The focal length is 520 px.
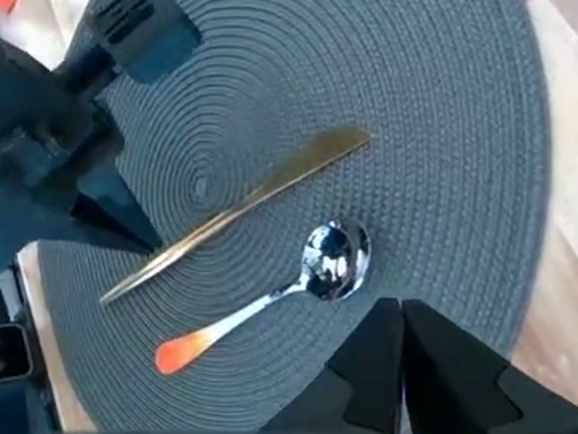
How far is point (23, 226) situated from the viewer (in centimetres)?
17.3

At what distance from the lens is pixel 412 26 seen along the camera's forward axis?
0.733 feet

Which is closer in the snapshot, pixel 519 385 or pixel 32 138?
pixel 519 385

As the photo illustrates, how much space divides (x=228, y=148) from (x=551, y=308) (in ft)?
0.608

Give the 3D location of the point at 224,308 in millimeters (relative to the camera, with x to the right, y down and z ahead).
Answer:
(-34, 49, 286)

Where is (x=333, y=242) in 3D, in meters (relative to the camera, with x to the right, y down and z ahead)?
(0.021, 0.012, 0.233)

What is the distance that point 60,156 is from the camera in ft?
0.571

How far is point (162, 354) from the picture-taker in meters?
0.317

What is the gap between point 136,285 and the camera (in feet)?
1.109

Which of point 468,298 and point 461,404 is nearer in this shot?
point 461,404

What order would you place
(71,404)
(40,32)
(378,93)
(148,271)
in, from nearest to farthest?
(378,93) < (148,271) < (71,404) < (40,32)

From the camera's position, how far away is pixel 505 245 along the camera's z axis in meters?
0.190

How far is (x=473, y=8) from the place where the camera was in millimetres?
206

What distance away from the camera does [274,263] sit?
26.5 cm

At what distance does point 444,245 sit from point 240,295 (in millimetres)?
117

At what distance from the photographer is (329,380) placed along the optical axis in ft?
0.226

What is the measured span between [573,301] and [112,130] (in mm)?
192

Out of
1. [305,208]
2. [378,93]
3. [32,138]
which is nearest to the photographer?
[32,138]

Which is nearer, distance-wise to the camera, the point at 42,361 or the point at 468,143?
the point at 468,143

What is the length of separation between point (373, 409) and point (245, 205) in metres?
0.224

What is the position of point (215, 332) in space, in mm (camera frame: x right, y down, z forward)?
(-39, 63, 287)

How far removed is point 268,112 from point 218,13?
0.075 meters

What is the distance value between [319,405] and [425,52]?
0.191m
